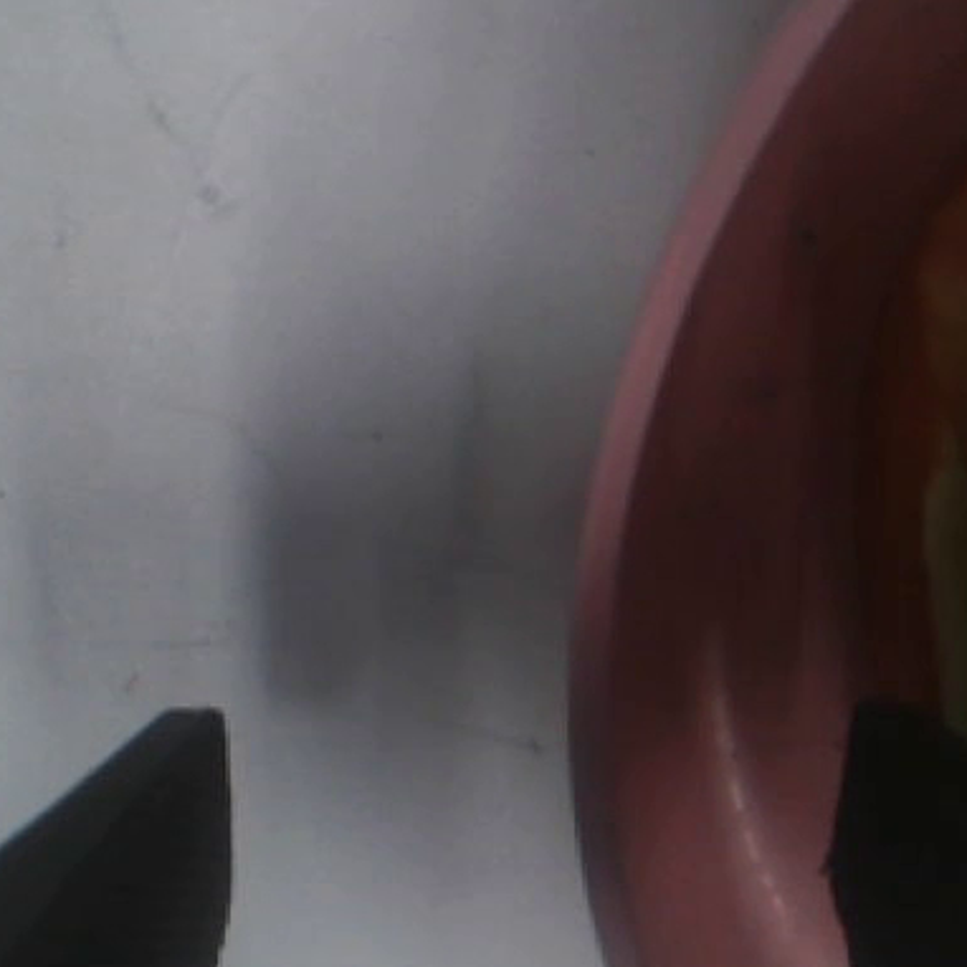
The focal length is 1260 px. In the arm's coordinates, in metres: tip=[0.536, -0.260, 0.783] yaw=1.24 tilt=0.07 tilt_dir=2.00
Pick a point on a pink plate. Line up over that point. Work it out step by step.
Pink plate: at (717, 639)
Going straight down, the gripper lands at: (518, 662)
Gap right in the image ≈ 0.020 m
Gap up in the image ≈ 0.008 m
Image right, in the arm's axes = (cos(yaw), sin(yaw)) = (cos(1.24), sin(1.24)) = (0.325, 0.946)
Image up, in the arm's axes = (-sin(yaw), cos(yaw)) = (-0.946, 0.325)
Move = gap right * image right + gap up * image up = 0.020 * (0.325, 0.946) + 0.008 * (-0.946, 0.325) = (-0.001, 0.022) m
New position = tip + move = (0.536, -0.260) + (-0.001, 0.022) = (0.535, -0.238) m
Distance to move = sqrt((-0.001)^2 + 0.022^2) = 0.022 m
Lined up before moving (within 0.02 m)? 0.022 >= 0.02, so no
